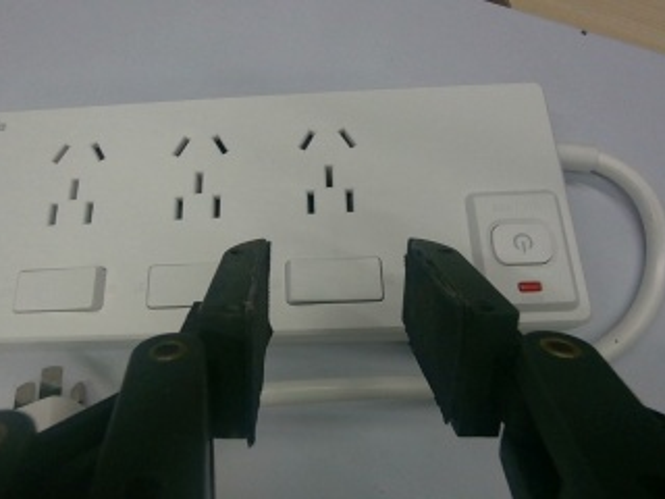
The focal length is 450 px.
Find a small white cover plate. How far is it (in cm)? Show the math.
Position in the image: (335, 279)
Opposite edges: (285, 281), (381, 279)
Apparent size = sqrt((381 - 285)^2 + (281 - 279)^2) = 96 px
Actual size: about 2.9 cm
Depth = focal length * actual size / apparent size = 450 * 2.9 / 96 = 13.6 cm
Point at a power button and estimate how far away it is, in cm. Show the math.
Position in the image: (518, 242)
Opposite edges: (493, 245), (551, 242)
Apparent size = sqrt((551 - 493)^2 + (245 - 242)^2) = 58 px
Actual size: about 1.7 cm
Depth = focal length * actual size / apparent size = 450 * 1.7 / 58 = 13.2 cm
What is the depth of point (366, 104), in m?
0.158
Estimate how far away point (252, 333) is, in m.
0.070
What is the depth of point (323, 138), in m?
0.155
